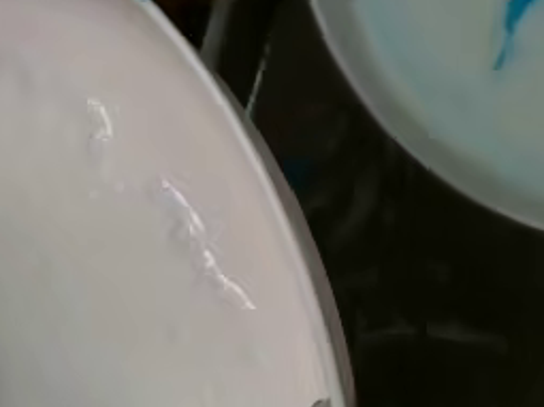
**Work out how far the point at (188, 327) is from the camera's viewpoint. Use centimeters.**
I'd say 10.7 centimeters.

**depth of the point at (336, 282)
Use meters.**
It's about 0.199 meters away.

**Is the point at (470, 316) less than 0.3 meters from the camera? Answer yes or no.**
Yes

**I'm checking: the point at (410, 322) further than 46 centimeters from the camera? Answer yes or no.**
No

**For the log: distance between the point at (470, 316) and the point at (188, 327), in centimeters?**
Straight line: 11.0 centimeters.

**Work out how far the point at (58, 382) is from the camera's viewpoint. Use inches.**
Looks like 4.8 inches.

